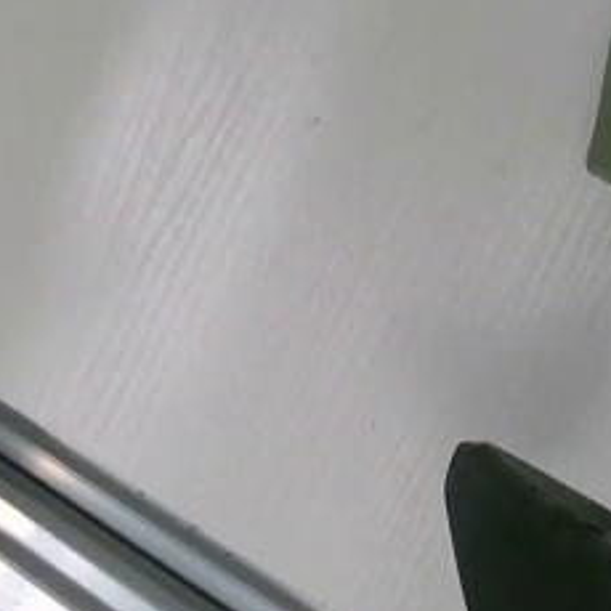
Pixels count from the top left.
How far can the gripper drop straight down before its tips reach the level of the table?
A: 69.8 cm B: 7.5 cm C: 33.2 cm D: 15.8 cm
D: 15.8 cm
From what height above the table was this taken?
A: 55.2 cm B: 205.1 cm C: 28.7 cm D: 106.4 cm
C: 28.7 cm
